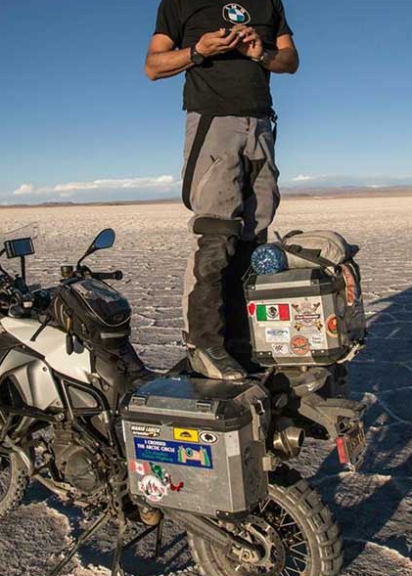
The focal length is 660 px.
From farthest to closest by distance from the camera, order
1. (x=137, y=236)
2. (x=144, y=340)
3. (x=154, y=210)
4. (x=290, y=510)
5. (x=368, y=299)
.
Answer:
(x=154, y=210), (x=137, y=236), (x=368, y=299), (x=144, y=340), (x=290, y=510)

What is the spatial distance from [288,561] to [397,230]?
1734cm

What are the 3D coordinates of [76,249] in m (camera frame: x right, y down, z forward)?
(-3.17, -0.94, 16.12)

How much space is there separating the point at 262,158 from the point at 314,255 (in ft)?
2.18

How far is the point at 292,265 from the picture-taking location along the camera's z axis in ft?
7.67

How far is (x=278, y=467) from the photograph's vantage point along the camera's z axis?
2128mm

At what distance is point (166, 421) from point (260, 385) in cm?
31

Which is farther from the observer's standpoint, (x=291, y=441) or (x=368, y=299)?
(x=368, y=299)

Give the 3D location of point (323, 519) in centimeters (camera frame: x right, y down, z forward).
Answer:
(35, 70, 203)

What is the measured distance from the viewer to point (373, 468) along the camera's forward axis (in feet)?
11.0

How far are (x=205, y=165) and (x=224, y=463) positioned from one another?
1285mm

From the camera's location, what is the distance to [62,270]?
2.70 m

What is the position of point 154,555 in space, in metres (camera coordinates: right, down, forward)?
(-0.20, 1.05, 2.62)

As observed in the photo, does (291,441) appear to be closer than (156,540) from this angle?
Yes

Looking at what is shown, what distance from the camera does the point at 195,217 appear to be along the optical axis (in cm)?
263

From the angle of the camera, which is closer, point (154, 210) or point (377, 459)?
point (377, 459)

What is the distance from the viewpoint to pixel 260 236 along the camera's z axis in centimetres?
288

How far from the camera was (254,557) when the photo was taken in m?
2.11

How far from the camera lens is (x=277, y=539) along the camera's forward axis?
6.86ft

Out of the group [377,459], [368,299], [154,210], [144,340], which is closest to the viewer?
[377,459]

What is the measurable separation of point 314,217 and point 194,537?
93.1 ft

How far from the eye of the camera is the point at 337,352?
2239 millimetres

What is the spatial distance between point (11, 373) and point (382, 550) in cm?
161
